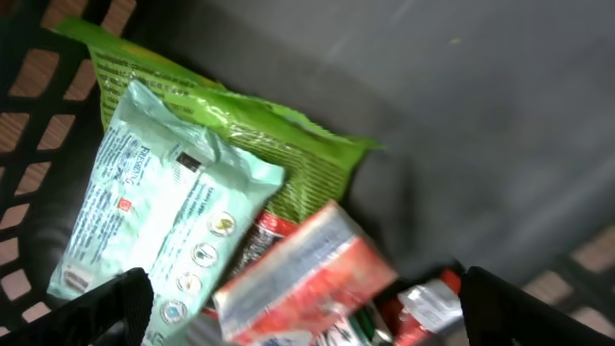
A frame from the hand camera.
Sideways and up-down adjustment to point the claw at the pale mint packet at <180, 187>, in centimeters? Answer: left: 5.5, up: 0.7
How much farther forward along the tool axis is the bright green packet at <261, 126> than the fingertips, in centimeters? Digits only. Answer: 6.0
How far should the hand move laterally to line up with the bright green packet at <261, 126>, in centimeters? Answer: left: 1.9
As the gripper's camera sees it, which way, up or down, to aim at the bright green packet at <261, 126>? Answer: up
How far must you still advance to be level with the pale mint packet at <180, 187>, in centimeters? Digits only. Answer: 4.8
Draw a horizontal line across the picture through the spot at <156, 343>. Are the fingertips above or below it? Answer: above
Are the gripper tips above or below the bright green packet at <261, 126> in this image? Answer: below
